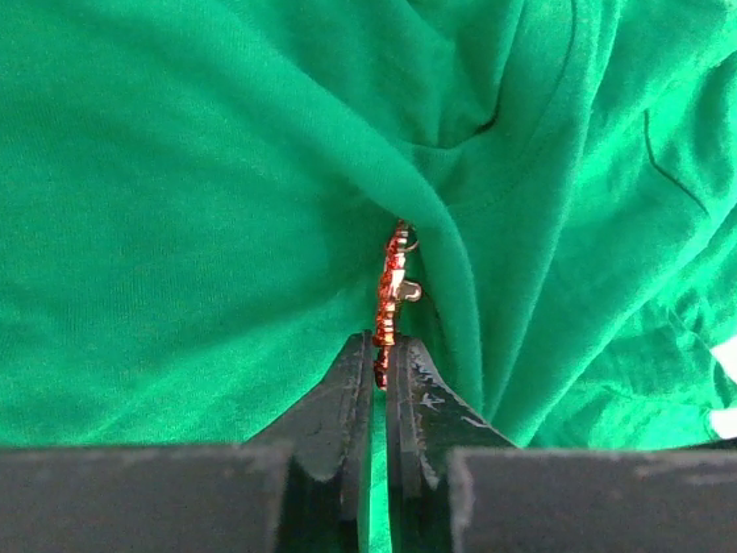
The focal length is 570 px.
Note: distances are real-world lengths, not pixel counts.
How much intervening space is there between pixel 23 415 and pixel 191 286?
0.044 metres

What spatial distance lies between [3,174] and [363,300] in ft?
0.283

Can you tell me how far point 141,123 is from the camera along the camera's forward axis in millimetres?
127

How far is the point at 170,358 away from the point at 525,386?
10.5 cm

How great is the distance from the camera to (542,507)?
30 millimetres

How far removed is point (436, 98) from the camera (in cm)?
16.3

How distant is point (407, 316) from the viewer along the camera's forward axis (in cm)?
15.2

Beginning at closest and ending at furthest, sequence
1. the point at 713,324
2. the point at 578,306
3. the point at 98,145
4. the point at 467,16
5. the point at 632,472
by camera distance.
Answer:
the point at 632,472 → the point at 98,145 → the point at 467,16 → the point at 578,306 → the point at 713,324

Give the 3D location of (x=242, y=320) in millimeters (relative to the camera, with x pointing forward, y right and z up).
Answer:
(144, -31, -11)

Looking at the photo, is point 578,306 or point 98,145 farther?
point 578,306

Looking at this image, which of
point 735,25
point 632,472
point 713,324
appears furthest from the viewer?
point 713,324

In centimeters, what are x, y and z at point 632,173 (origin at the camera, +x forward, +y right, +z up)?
(21.7, 10.4, 4.1)

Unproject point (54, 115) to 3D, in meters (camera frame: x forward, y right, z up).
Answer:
(0.120, -0.065, 0.033)

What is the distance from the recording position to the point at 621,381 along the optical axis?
0.783 ft

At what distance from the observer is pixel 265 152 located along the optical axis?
0.139 meters

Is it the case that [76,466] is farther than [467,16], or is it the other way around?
[467,16]

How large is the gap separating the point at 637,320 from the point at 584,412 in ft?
0.154

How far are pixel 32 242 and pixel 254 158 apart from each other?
0.167ft

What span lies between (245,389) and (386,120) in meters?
0.082

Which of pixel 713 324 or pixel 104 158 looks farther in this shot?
pixel 713 324

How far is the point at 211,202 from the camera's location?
0.449ft

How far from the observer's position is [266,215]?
0.142m

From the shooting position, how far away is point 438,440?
0.255 ft
